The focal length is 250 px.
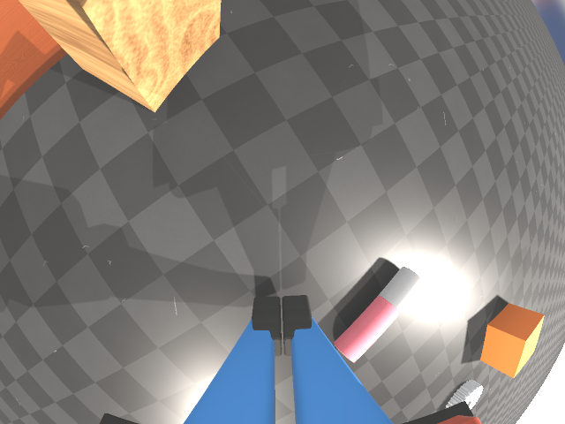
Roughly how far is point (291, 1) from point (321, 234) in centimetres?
11.8

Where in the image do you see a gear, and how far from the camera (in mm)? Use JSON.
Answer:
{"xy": [466, 394], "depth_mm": 134}

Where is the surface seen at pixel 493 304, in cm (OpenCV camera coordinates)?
(17.7, 7.7, 14.4)

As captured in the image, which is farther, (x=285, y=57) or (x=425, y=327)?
(x=425, y=327)

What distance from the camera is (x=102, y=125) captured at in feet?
0.26

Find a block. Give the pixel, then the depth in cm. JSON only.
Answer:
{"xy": [132, 40], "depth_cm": 4.3}

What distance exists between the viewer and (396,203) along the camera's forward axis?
0.11 metres

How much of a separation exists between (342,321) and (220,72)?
0.406 ft

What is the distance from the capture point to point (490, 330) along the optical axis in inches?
5.53

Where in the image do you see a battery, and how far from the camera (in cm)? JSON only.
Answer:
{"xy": [379, 314], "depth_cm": 9.8}

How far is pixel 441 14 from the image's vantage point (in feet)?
0.40

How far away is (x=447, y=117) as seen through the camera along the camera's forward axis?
12.0 centimetres

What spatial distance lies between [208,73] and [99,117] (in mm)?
50

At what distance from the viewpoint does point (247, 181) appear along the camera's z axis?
0.10m

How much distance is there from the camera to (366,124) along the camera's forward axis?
0.11 metres

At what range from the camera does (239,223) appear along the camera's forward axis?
9.5 centimetres

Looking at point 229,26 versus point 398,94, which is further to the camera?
point 398,94

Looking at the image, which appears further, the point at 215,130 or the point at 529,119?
the point at 529,119

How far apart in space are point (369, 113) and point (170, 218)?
0.10 m

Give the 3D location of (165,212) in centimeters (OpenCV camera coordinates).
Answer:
(-4.5, 0.0, 8.8)
